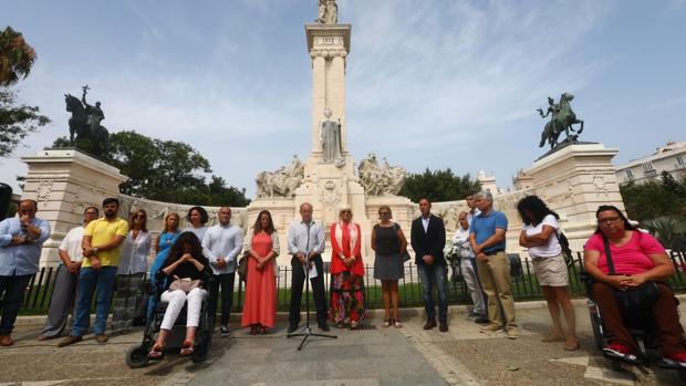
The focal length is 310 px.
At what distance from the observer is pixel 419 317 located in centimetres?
526

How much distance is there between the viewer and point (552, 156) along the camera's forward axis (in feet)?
41.0

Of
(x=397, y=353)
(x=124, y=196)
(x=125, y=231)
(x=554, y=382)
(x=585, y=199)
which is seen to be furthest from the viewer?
(x=124, y=196)

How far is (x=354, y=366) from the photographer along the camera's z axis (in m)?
2.97

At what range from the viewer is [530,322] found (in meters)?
4.72

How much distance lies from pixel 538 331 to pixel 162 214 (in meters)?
18.3

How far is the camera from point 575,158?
11.6 meters

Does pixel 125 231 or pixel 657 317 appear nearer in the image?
pixel 657 317

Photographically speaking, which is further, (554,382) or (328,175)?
(328,175)

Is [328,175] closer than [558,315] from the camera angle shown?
No

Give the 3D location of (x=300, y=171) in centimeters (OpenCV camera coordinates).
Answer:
(-225, -111, 1616)

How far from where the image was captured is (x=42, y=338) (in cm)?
423

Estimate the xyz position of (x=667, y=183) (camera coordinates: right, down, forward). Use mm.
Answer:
(25126, -770, 23641)

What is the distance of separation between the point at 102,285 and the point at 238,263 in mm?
1794

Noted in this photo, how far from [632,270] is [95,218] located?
6.90 m

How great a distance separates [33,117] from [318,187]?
1825cm

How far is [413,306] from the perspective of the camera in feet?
18.4

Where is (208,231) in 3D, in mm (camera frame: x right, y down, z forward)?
(-1983, 571, 4508)

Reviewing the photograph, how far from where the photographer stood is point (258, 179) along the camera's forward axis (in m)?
15.8

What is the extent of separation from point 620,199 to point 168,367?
48.5ft

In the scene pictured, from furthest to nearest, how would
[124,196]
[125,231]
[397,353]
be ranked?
[124,196] → [125,231] → [397,353]

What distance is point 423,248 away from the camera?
184 inches

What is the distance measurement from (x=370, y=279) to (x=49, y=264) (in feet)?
30.4
